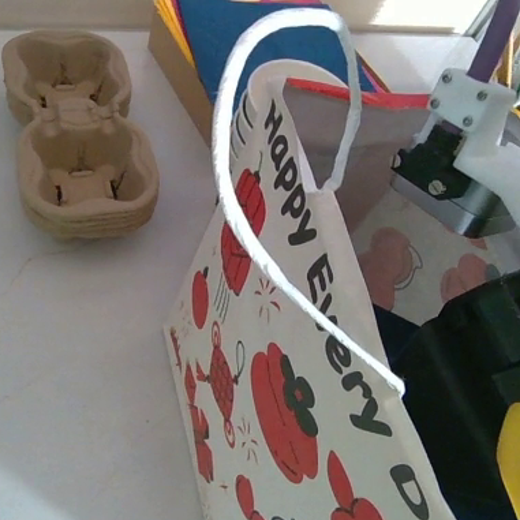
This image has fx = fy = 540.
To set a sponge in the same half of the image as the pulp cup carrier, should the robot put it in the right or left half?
Left
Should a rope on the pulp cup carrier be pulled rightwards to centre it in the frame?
Yes
